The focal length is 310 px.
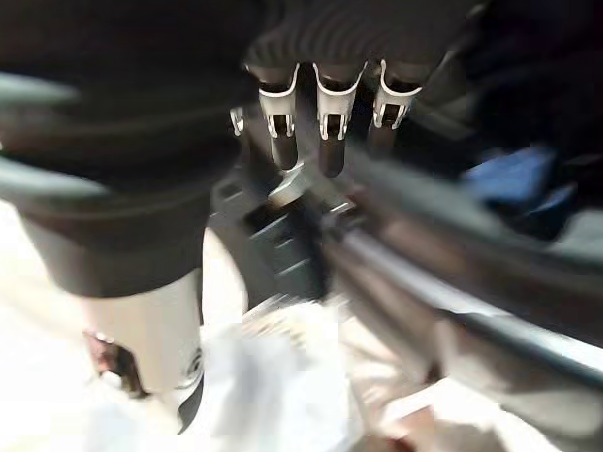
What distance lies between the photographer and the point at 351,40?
65mm

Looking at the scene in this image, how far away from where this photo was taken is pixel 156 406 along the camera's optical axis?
0.276 ft

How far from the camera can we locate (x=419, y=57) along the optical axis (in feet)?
0.244

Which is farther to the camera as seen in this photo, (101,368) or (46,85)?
(101,368)

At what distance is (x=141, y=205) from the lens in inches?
2.16

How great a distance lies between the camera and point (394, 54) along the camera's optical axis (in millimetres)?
72

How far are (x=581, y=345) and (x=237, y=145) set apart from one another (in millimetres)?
190

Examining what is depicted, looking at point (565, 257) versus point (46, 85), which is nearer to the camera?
point (46, 85)

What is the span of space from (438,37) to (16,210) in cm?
8.6

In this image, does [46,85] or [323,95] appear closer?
[46,85]

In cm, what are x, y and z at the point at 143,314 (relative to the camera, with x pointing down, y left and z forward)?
(2.0, 3.6, 7.1)

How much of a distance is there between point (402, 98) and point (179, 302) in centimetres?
10.6

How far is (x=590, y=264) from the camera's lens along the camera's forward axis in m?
0.183

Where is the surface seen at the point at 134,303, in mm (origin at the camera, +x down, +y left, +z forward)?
(17, 37, 68)

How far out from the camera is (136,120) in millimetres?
48

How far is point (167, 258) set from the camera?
6.6 cm

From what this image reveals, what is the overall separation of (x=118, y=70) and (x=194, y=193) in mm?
23

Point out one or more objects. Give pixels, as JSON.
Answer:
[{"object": "white cloth", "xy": [257, 388]}]
